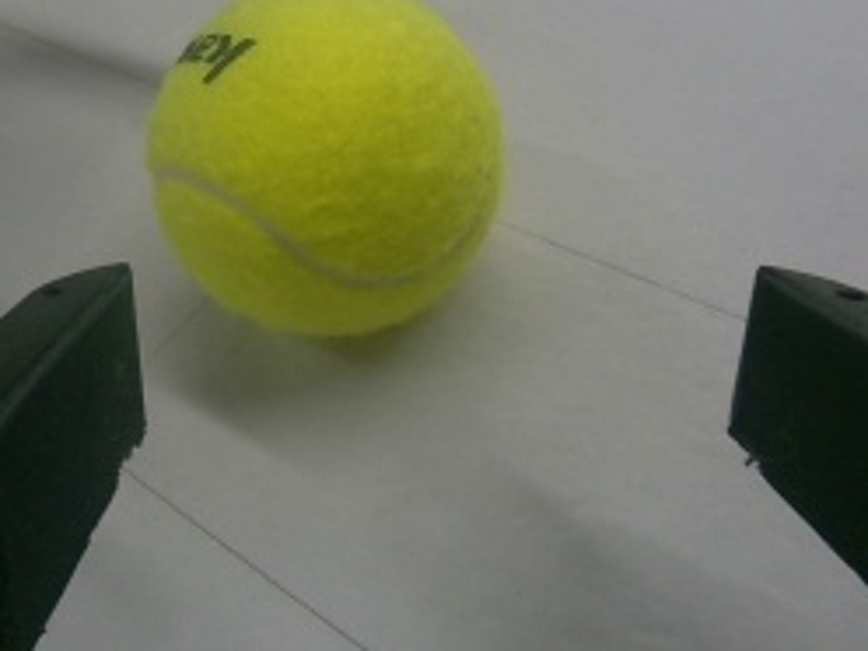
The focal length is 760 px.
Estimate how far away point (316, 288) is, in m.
0.125
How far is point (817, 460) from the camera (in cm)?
8.1
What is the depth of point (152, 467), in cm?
14.5
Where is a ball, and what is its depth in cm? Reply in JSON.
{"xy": [327, 155], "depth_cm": 11.5}
